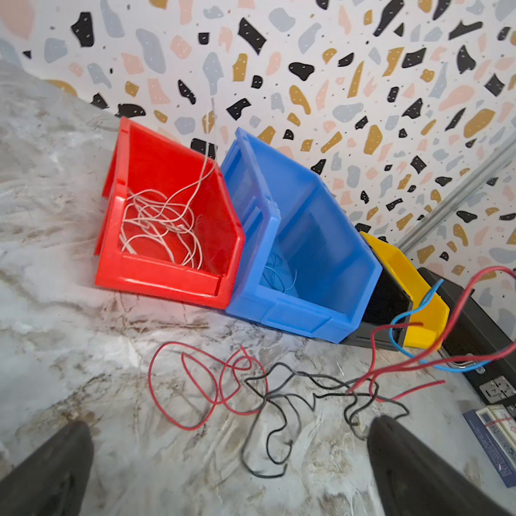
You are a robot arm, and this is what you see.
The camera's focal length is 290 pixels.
Question: Suppose two grippers wait at opposite side edges of the image. Which one, right or left, has the longer reach to the red bin at <152, 162>?
[A] right
[B] left
Answer: A

Question: If the gripper is at the image centre, which way, right or left, must it move in the image to reach the red bin at <152, 162>?
[A] left
[B] right
Answer: A

